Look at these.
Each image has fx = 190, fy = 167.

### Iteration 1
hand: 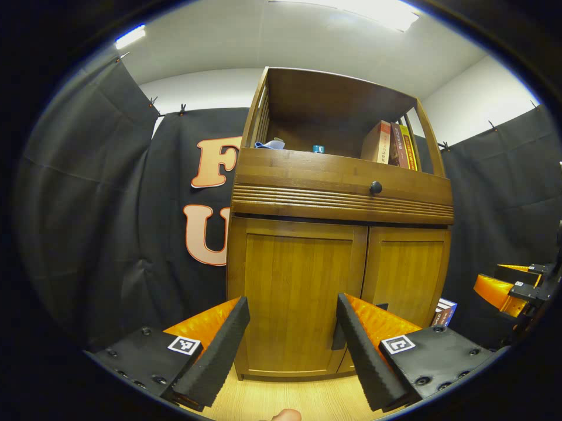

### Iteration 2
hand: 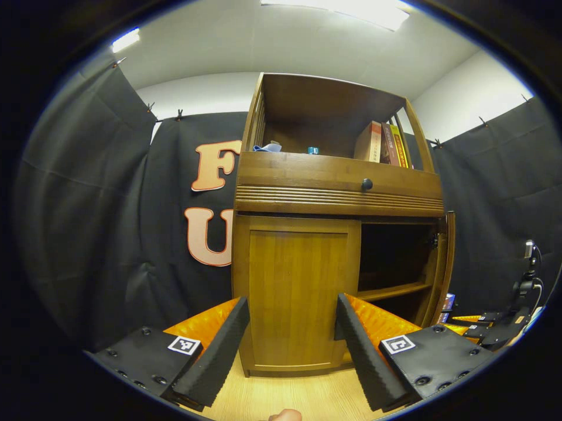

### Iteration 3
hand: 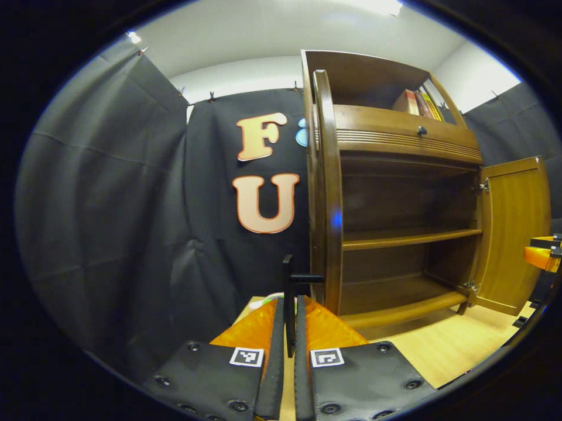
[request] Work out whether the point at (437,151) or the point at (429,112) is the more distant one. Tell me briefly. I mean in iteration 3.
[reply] Looks like the point at (429,112).

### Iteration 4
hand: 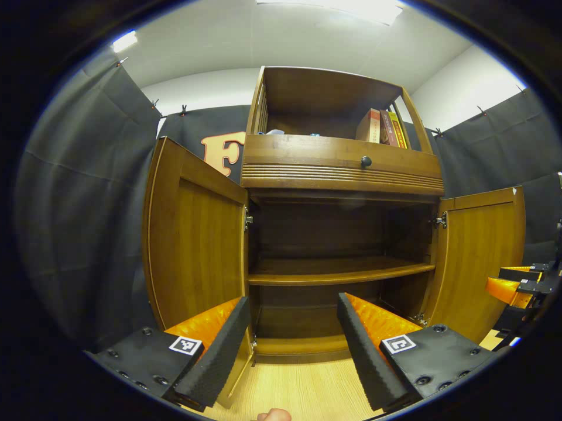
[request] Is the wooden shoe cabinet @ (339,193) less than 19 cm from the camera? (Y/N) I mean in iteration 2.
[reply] N
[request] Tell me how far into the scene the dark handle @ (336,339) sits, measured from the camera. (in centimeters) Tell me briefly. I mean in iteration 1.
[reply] Depth: 29.0 cm.
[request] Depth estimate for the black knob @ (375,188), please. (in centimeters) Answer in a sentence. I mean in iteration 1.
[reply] The camera is 33.5 cm from the black knob @ (375,188).
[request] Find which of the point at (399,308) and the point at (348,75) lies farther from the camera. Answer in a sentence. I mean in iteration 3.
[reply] The point at (348,75) is more distant.
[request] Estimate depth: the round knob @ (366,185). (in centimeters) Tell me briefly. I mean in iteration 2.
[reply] Close to 37.3 cm.
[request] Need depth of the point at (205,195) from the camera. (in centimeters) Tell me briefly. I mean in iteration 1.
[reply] About 85.7 cm.
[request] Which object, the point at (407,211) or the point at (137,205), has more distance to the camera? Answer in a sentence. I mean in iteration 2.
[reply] I'd go with the point at (137,205).
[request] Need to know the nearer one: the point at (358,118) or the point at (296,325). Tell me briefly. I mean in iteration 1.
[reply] Closer: the point at (296,325)
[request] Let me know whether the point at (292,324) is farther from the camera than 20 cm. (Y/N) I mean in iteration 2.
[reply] Y
